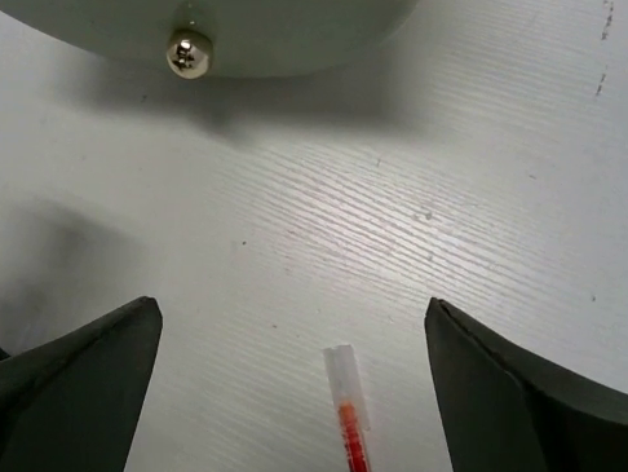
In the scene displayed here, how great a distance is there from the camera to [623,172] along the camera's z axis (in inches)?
10.17

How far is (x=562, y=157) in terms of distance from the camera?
0.265 meters

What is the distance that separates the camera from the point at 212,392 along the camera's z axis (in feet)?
0.890

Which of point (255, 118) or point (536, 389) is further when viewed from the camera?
point (255, 118)

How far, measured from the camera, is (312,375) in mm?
264

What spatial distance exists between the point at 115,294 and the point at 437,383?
216 mm

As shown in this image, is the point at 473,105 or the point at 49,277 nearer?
the point at 473,105

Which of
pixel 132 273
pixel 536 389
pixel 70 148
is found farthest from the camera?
pixel 70 148

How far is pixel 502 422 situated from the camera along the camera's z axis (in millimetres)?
91

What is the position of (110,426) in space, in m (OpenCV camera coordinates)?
(-0.047, 0.044, 0.114)

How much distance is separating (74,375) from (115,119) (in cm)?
25.4

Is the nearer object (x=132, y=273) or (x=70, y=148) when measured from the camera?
(x=132, y=273)

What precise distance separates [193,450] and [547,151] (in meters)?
0.246

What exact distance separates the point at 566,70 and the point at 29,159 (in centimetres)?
32.5

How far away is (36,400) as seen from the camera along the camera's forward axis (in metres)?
0.084

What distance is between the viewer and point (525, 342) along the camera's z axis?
250mm

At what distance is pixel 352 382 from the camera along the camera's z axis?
25.9cm

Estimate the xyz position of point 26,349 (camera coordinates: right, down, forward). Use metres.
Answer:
(-0.171, 0.068, 0.296)

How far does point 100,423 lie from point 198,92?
0.241 meters

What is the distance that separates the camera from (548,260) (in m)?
0.256

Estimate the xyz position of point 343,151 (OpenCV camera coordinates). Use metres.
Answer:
(0.016, -0.047, 0.287)

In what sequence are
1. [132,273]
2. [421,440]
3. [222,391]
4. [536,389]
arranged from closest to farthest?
[536,389], [421,440], [222,391], [132,273]

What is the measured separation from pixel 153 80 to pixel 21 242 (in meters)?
0.130
